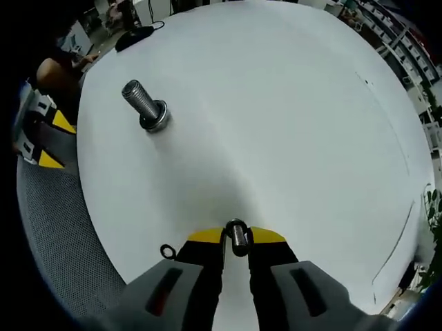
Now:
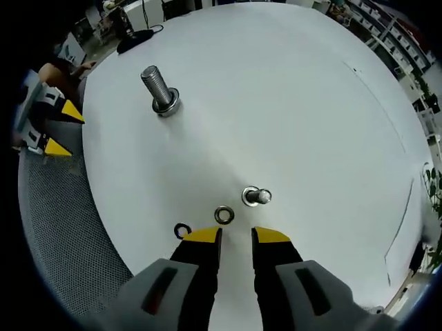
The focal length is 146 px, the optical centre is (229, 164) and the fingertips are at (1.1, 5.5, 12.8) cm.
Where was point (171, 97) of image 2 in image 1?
[159, 111]
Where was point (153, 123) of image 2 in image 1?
[142, 137]
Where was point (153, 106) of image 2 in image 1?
[141, 122]
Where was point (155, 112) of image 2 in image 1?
[142, 128]
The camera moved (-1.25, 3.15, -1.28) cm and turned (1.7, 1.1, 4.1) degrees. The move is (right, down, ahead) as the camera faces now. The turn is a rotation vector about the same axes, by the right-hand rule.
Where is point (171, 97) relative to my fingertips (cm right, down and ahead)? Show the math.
Match in image 1: (159, 111)
Lens distortion: too large to triangulate
Depth ≈ 15.0 cm
Right of the camera ≈ -6.9 cm
Down from the camera ≈ -7.9 cm
Offset = (right, down, depth) − fingertips = (-6.9, -7.9, 15.0) − (1.1, 5.5, 12.8) = (-8.0, -13.4, 2.2) cm
Between the fingers? no
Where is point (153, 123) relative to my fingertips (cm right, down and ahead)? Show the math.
Match in image 1: (142, 137)
Lens distortion: too large to triangulate
Depth ≈ 16.4 cm
Right of the camera ≈ -9.8 cm
Down from the camera ≈ -5.3 cm
Offset = (right, down, depth) − fingertips = (-9.8, -5.3, 16.4) − (1.1, 5.5, 12.8) = (-10.9, -10.8, 3.6) cm
Between the fingers? no
